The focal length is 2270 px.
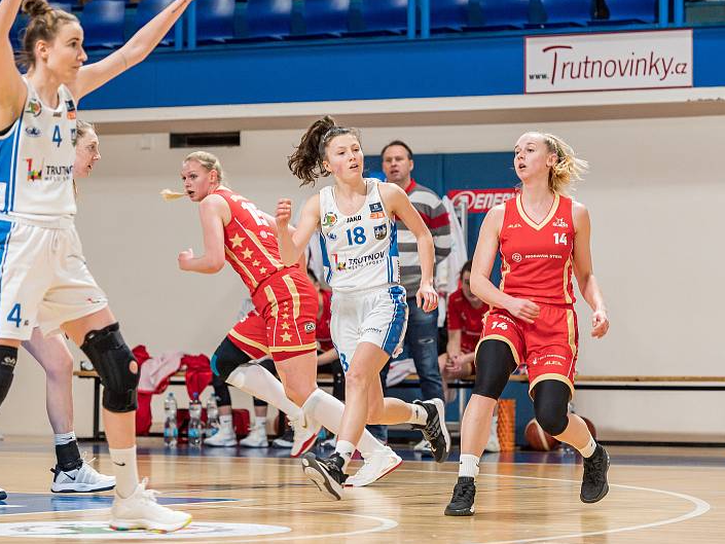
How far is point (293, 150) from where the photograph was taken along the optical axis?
22035 millimetres

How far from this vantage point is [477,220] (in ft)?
68.2

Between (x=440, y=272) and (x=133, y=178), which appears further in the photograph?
(x=133, y=178)

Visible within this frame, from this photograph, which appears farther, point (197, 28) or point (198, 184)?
point (197, 28)

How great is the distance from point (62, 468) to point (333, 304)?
1.50 m

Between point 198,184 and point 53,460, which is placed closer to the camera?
point 198,184

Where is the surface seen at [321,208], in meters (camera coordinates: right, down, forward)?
(-0.20, -0.30, 10.79)

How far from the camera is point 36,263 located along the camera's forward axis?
7.15 m

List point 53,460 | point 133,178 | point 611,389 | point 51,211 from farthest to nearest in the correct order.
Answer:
1. point 133,178
2. point 611,389
3. point 53,460
4. point 51,211

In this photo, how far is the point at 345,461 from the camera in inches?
372

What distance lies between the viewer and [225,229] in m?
12.3

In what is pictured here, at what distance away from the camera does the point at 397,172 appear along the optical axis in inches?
631

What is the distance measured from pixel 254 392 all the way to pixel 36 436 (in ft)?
33.7

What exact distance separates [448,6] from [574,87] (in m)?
2.23

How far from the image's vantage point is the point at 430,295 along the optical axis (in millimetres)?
9899

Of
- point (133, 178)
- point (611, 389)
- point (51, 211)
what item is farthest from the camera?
point (133, 178)

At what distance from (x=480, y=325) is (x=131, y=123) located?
4757mm

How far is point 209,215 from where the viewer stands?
12.1 meters

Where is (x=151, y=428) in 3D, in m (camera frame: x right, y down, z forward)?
(-2.02, 1.49, 21.76)

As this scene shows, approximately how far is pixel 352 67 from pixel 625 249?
297 centimetres

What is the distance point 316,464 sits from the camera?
9092mm

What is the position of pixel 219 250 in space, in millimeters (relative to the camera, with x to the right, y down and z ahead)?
(-748, -113, 11903)

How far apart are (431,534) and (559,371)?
5.57 ft
